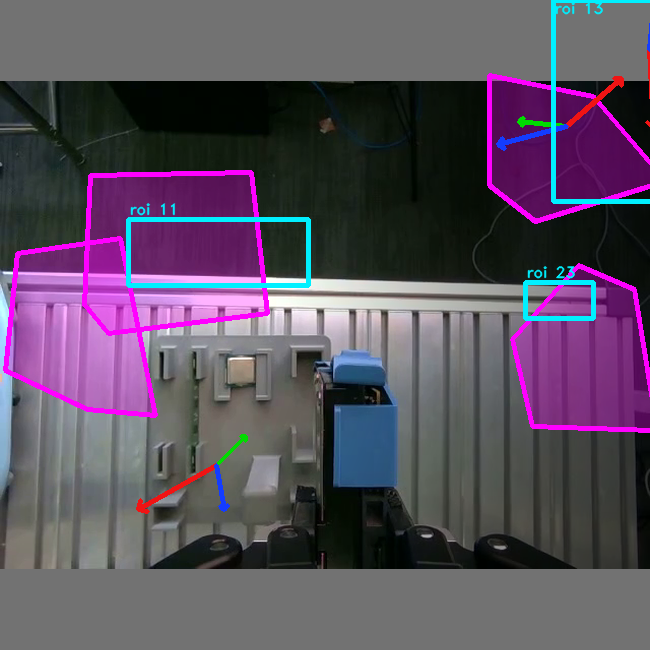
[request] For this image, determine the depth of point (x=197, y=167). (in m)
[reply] Roughly 1.29 metres
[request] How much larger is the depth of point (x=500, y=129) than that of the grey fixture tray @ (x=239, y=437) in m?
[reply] Roughly 0.92 metres
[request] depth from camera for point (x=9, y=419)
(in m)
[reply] Roughly 0.42 metres
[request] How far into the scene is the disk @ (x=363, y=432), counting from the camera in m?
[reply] Roughly 0.12 metres
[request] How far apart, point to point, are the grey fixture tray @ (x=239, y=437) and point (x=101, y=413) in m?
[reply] Roughly 0.16 metres
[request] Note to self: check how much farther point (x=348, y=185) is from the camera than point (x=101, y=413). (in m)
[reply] Roughly 0.87 metres
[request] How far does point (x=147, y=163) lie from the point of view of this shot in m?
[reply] Roughly 1.28 metres
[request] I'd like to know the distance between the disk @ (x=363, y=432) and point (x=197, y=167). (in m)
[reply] Roughly 1.36 metres
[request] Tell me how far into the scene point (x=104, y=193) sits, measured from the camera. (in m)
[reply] Roughly 1.26 metres
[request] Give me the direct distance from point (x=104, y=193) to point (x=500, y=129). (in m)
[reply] Roughly 1.35 metres
